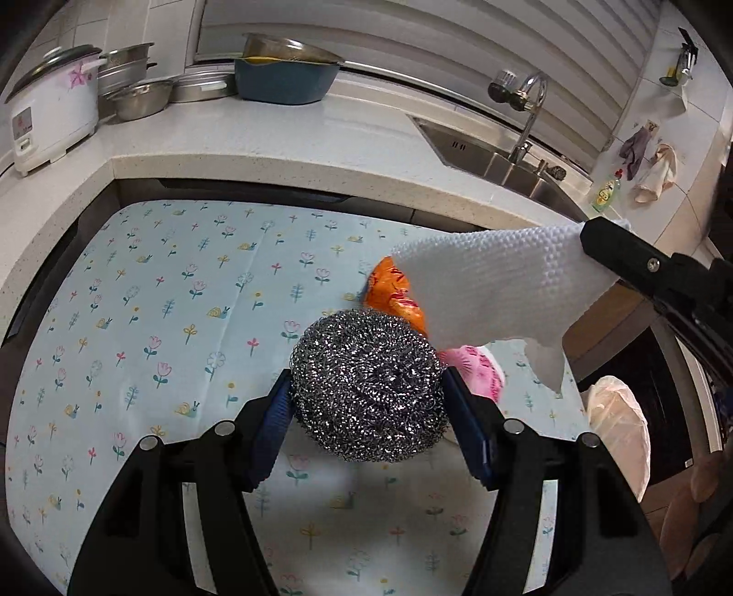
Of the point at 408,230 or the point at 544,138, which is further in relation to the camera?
the point at 544,138

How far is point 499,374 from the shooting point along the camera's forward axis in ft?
0.782

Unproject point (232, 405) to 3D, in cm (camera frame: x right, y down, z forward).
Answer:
(-10.5, 8.3, 19.0)

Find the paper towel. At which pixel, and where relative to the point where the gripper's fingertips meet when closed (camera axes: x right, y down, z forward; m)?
[495, 284], offset (0.062, -0.041, -0.003)

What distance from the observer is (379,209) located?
0.403 m

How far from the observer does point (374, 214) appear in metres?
0.408

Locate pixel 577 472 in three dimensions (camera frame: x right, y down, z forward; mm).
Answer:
(56, 47, 48)

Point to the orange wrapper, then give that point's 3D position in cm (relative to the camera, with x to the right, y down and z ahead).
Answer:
(393, 293), at (2.5, -0.4, 26.9)

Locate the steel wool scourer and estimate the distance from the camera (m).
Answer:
(369, 385), 0.105 m

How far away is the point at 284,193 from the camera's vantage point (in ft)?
1.185

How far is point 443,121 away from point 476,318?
874 mm

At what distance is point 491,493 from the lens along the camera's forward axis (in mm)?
184

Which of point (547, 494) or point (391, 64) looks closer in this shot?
point (547, 494)

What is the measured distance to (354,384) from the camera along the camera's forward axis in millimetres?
105

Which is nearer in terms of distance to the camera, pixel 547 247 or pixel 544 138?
pixel 547 247

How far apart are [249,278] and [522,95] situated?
0.708 meters

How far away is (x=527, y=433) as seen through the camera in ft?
0.214

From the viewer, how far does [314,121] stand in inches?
18.05

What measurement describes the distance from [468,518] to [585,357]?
116.7 centimetres
